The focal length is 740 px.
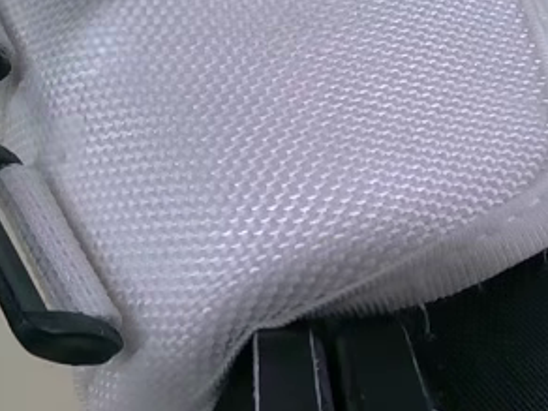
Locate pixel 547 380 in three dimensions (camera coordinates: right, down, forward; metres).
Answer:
(0.036, 0.023, 0.097)

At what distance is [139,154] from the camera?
0.09 m

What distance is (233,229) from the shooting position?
0.08 metres

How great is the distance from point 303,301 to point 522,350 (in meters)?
0.04

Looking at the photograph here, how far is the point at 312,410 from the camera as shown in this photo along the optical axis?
67 mm

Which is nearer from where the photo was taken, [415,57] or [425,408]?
[425,408]

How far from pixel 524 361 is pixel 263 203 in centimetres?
4.4

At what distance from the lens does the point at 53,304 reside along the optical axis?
8.3 cm

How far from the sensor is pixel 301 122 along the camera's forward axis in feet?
0.29

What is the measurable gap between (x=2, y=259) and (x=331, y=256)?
0.04 m

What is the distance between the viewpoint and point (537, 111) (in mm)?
92

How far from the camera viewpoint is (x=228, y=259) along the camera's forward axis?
0.268 feet

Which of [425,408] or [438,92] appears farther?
[438,92]

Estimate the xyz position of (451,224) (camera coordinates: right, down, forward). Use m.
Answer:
(0.020, 0.002, 0.083)

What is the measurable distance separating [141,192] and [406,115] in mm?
33

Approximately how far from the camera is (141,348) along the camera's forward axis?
0.276 ft

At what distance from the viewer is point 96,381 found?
0.09m

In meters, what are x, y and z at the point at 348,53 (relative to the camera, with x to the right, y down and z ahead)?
(0.009, -0.019, 0.095)

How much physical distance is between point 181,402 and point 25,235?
0.089 feet
